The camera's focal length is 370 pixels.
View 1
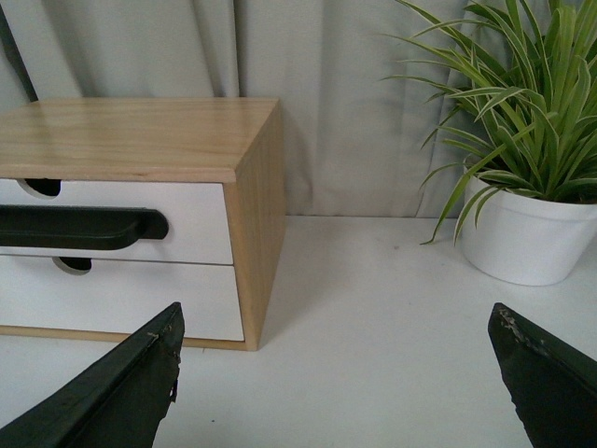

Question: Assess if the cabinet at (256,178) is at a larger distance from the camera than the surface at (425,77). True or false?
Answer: False.

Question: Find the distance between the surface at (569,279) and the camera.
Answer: 49.5cm.

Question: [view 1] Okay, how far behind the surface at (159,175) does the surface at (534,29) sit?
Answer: 15.0cm.

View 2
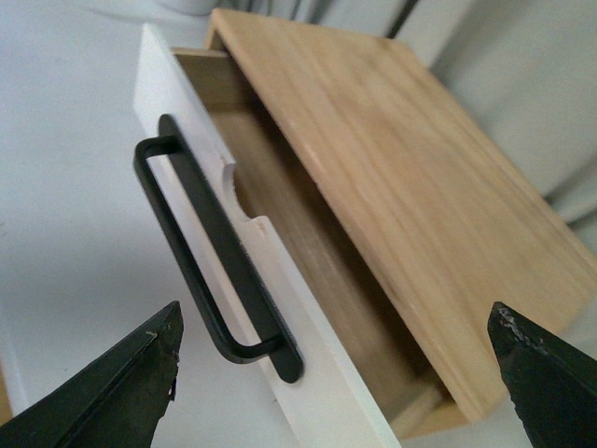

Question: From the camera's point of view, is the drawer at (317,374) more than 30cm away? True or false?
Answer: False.

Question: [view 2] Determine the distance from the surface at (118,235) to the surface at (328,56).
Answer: 28.4cm.

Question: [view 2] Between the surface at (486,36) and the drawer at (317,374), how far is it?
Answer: 40.7cm.

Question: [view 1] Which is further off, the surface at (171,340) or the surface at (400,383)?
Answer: The surface at (400,383).

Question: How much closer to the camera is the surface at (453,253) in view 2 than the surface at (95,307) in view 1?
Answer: 12.4cm.

